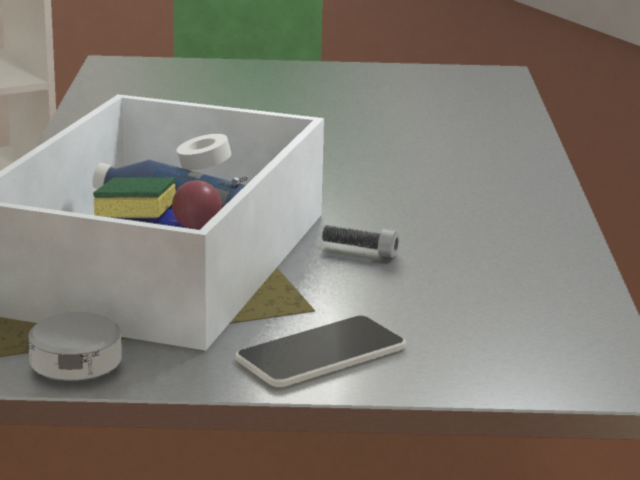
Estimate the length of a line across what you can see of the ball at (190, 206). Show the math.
True size ≈ 5.0 cm
Opposite edges: (177, 220), (212, 186)
Size in pixels = √((212 − 177)² + (220 − 186)²) = 49 px
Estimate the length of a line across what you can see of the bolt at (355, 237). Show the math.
True size ≈ 8.6 cm
Opposite edges: (322, 232), (398, 244)
Size in pixels = √((398 − 322)² + (244 − 232)²) = 77 px
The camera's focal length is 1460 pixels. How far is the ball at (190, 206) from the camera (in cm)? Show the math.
Distance from the camera = focal length × true size ÷ size in pixels = 1460 × 5.0 ÷ 49 = 149.0 cm
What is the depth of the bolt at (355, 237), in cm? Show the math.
Distance from the camera = focal length × true size ÷ size in pixels = 1460 × 8.6 ÷ 77 = 163.1 cm
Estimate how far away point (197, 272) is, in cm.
137.7
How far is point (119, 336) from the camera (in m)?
1.360
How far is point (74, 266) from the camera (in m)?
1.415
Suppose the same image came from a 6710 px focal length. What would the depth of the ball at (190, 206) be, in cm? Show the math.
Distance from the camera = focal length × true size ÷ size in pixels = 6710 × 5.0 ÷ 49 = 684.7 cm
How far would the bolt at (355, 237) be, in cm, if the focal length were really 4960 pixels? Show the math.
Distance from the camera = focal length × true size ÷ size in pixels = 4960 × 8.6 ÷ 77 = 554.0 cm
